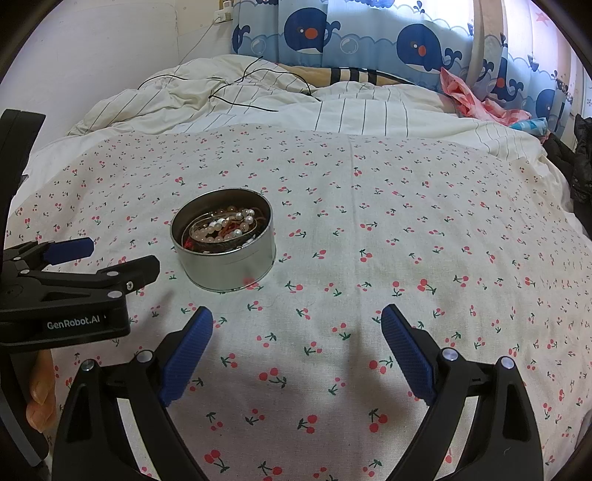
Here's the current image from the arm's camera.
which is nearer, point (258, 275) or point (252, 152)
point (258, 275)
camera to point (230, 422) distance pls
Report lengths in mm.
about 116 mm
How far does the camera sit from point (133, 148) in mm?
about 426 mm
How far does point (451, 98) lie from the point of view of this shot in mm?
about 571 mm
